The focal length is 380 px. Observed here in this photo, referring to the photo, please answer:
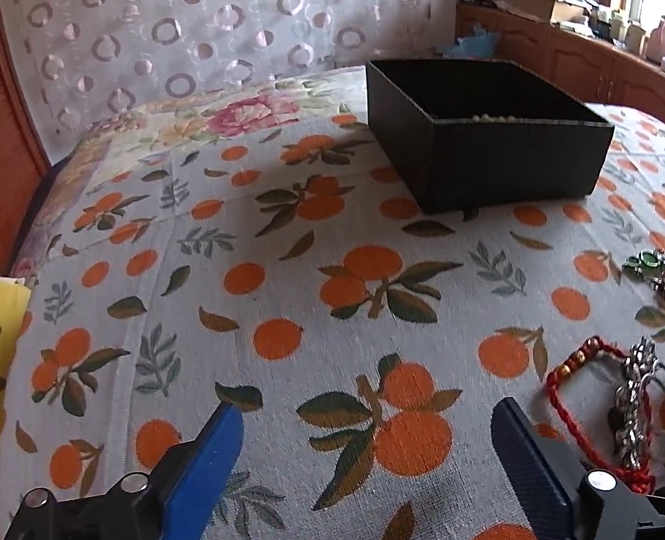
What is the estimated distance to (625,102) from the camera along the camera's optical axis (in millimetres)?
1030

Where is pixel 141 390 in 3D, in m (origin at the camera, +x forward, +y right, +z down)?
(0.143, -0.083, 0.050)

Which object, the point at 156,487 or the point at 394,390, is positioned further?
the point at 394,390

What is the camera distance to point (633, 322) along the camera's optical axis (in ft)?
0.46

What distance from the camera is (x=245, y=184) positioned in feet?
0.80

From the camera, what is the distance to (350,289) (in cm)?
17.1

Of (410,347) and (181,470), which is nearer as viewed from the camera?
(181,470)

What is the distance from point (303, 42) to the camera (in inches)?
70.03

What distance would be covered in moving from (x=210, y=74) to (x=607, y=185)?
200.3 cm

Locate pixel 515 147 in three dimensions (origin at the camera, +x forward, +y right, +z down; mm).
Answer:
(177, 95, -67)

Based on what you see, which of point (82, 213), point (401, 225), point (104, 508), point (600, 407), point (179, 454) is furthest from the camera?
point (82, 213)

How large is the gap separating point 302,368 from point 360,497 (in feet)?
0.18

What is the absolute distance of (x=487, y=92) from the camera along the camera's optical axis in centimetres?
26.9

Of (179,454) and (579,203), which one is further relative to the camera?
(579,203)

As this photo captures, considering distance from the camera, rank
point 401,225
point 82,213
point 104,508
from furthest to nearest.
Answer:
1. point 82,213
2. point 401,225
3. point 104,508

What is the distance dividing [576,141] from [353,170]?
0.14m

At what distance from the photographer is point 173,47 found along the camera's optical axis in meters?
1.57

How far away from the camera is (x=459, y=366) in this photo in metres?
0.14

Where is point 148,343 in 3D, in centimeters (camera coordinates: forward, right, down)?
(16.0, -8.7, 3.2)

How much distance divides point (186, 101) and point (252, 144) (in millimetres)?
1129

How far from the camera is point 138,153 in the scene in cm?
90.5

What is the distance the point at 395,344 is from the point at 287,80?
1280mm

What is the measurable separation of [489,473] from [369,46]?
2.21 meters
